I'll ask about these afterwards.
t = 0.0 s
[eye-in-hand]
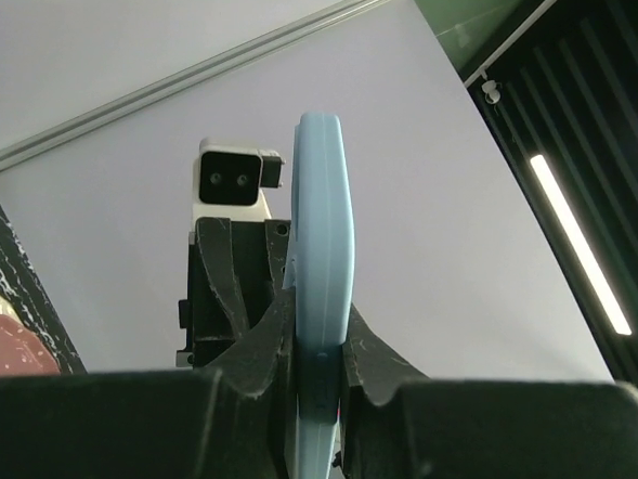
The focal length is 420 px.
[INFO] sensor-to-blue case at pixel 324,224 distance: 9 centimetres.
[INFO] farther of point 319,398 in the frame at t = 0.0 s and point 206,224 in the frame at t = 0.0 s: Point 206,224 in the frame at t = 0.0 s.
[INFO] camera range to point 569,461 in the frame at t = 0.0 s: 3 centimetres.
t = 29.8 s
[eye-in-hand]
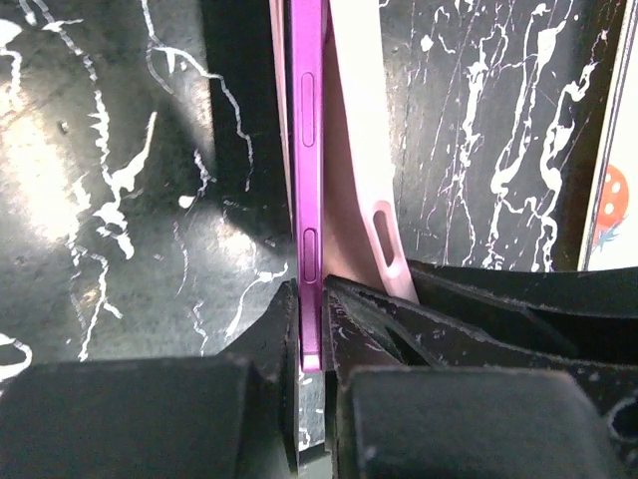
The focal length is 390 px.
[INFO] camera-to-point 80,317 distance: 18 centimetres.
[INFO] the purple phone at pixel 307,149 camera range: 10 centimetres.
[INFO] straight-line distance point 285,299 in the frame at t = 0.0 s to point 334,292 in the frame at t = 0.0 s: 4 centimetres.
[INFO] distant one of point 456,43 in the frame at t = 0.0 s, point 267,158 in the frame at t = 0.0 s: Point 456,43 in the frame at t = 0.0 s.
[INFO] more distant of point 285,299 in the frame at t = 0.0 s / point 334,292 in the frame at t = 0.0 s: Point 285,299 in the frame at t = 0.0 s.
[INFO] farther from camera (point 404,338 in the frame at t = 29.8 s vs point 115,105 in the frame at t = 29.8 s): Point 115,105 in the frame at t = 29.8 s.
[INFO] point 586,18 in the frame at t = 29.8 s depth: 22 centimetres.
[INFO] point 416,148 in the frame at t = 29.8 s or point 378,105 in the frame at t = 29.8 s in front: Point 378,105 in the frame at t = 29.8 s.
